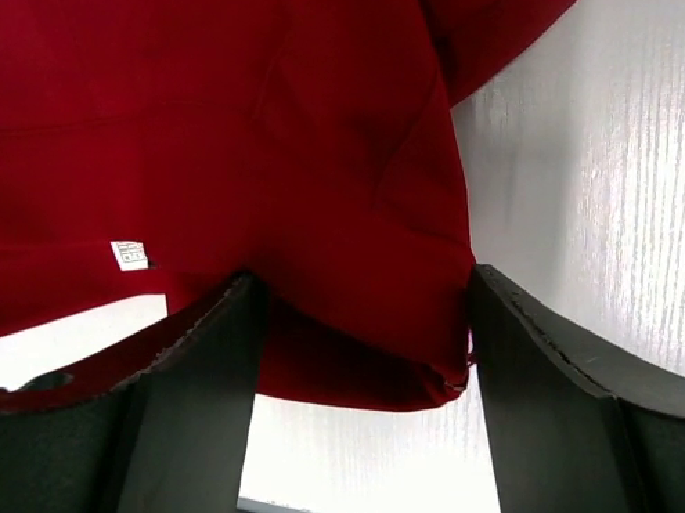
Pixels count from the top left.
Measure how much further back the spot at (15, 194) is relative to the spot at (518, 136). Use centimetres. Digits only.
3.0
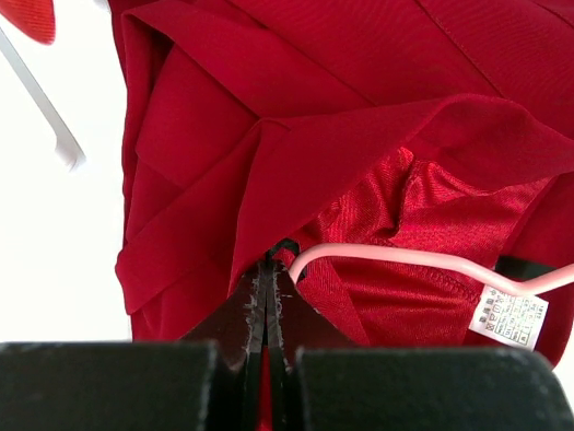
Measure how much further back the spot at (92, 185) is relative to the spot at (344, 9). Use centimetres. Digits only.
4.7
